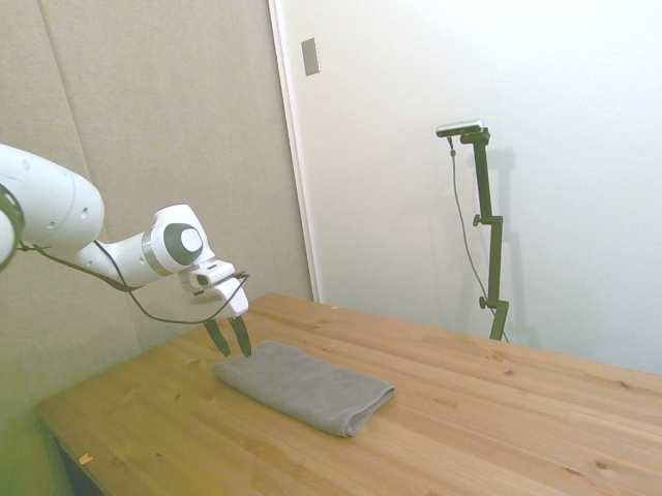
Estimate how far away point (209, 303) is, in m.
0.87
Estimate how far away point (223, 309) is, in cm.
84.1
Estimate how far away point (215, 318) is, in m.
0.93
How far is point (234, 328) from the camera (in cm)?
85.7
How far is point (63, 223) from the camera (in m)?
0.53
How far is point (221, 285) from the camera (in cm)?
81.2
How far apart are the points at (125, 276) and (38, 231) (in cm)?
24.9
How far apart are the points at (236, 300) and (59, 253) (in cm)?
31.5
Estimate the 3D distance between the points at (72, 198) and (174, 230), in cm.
22.7
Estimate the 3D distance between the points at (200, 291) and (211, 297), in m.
0.03
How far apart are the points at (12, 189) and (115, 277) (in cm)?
30.9
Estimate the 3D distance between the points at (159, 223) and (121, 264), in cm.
9.9
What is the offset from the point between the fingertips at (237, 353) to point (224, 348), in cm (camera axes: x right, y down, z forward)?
-3.4, -0.6, 2.4
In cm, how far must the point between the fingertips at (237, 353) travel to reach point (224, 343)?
4.6
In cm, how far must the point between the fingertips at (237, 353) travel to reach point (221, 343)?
4.8
